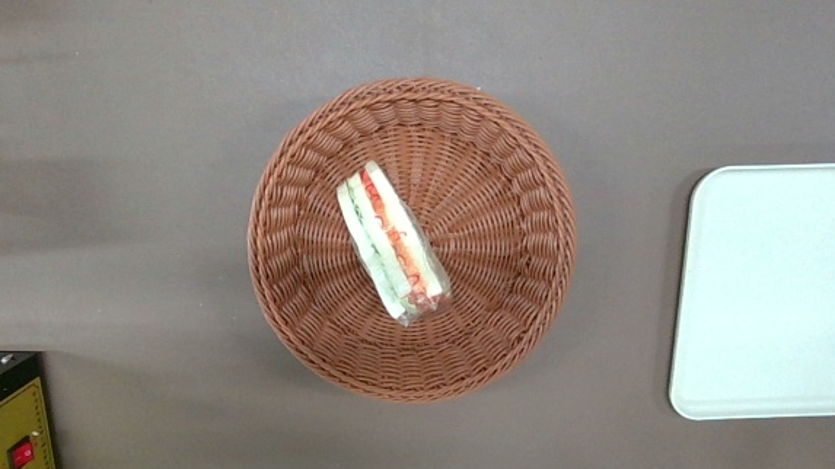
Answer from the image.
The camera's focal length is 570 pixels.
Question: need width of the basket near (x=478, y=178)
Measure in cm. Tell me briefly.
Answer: The basket near (x=478, y=178) is roughly 28.9 centimetres across.

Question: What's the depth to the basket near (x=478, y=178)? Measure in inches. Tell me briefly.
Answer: The basket near (x=478, y=178) has a depth from the camera of 20.8 inches.

